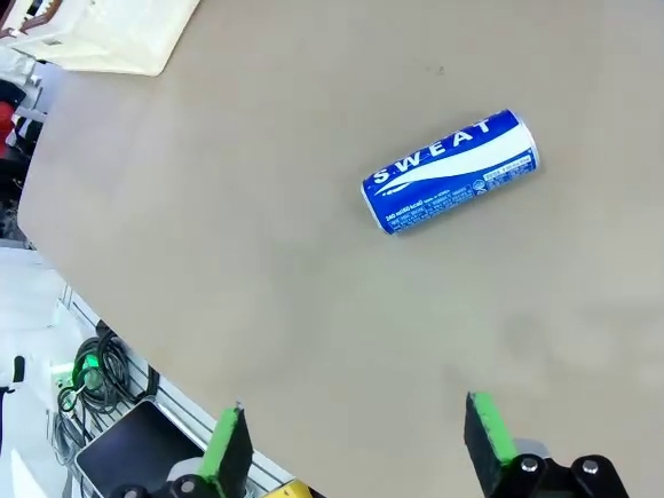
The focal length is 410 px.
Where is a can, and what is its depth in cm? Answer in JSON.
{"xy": [449, 171], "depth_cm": 28.4}
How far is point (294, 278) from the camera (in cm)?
38.3
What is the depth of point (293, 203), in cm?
38.7
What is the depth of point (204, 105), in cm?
43.8
